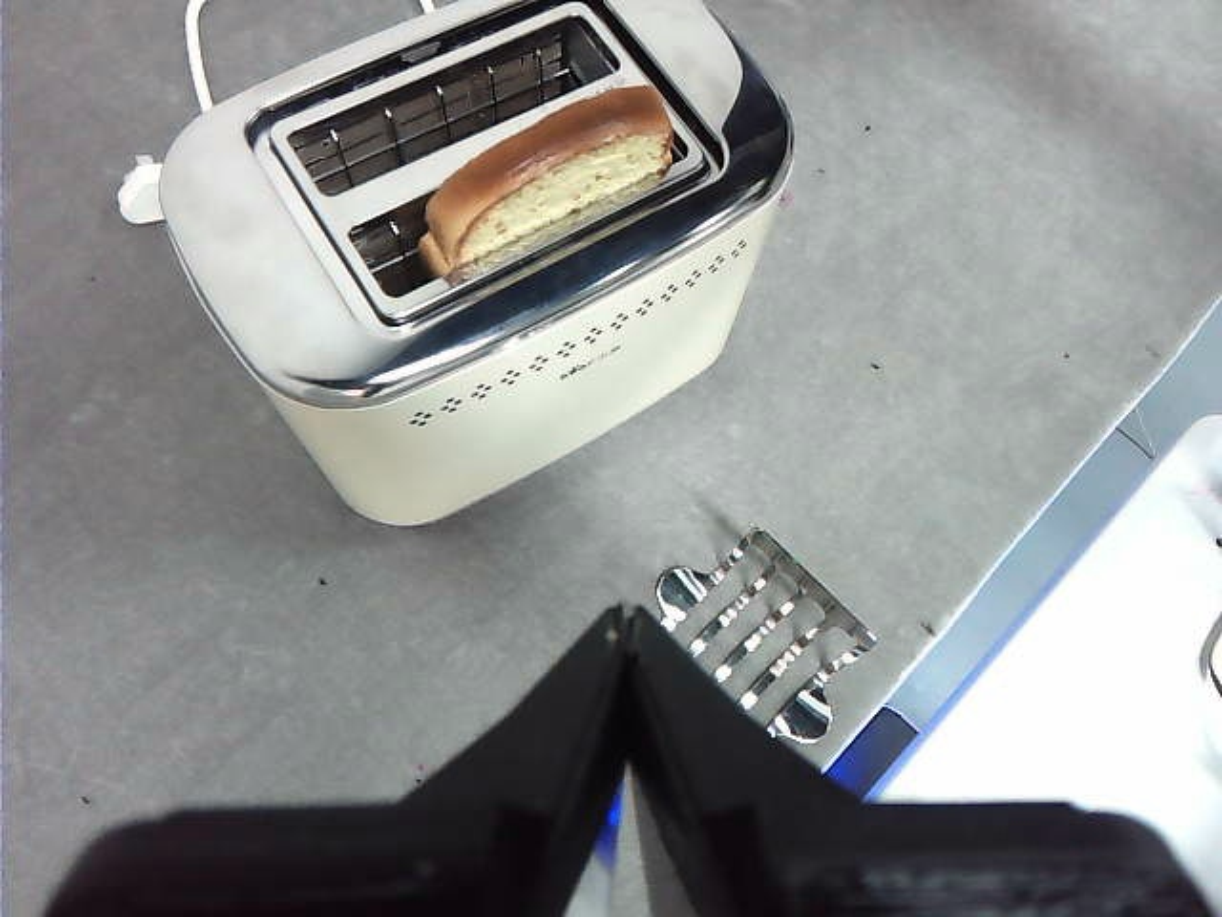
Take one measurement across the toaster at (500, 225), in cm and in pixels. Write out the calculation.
Actual size ~ 24.3 cm
Edges: (239, 356), (772, 89)
Size in the image = sqrt((772 - 239)**2 + (356 - 89)**2) = 596 px
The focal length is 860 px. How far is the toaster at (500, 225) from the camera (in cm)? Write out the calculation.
Depth = focal length * actual size / size in the image = 860 * 24.3 / 596 = 35.1 cm
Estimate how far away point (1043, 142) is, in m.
0.610
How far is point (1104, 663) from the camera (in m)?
0.484
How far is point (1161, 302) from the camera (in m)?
0.569
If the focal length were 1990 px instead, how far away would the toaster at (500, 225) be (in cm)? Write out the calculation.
Depth = focal length * actual size / size in the image = 1990 * 24.3 / 596 = 81.1 cm
